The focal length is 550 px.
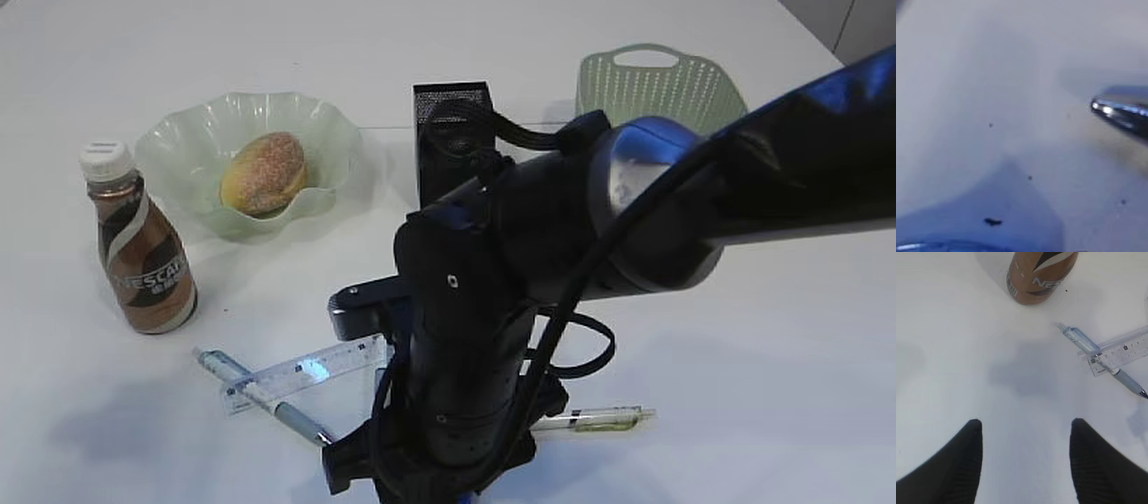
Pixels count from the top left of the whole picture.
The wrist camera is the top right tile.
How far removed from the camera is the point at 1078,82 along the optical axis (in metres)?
0.118

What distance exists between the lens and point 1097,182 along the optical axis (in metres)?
0.122

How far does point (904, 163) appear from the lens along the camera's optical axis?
12.0 centimetres

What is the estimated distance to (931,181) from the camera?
12.1 centimetres

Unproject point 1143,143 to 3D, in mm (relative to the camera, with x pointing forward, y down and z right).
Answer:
(114, 3, 24)

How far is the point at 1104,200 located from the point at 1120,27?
37 millimetres

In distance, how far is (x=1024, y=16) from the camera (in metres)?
0.114

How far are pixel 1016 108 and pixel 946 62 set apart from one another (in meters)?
0.018

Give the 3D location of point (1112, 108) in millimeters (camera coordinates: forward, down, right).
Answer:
(112, -3, 17)

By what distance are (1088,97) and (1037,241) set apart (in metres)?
0.034

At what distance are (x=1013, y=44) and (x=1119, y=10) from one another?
2.2 cm

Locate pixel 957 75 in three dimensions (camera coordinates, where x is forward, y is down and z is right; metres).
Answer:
(0.116, -0.011, -0.013)

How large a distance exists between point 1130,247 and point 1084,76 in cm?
4.0

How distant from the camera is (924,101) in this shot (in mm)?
117

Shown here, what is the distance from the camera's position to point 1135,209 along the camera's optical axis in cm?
12.4

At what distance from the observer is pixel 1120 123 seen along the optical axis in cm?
11.2

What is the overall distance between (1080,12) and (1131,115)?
2.3cm

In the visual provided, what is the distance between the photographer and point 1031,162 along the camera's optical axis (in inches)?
4.76
